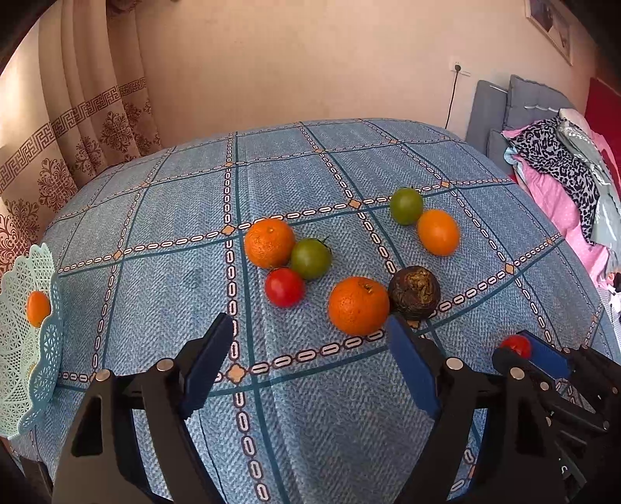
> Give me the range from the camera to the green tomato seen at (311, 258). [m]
0.166
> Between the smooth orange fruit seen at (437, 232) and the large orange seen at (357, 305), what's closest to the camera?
large orange
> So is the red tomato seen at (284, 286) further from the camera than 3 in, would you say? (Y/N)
Y
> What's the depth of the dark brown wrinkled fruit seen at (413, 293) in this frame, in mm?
147
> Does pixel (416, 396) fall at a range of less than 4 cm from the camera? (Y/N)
N
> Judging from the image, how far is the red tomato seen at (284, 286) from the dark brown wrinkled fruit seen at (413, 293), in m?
0.086
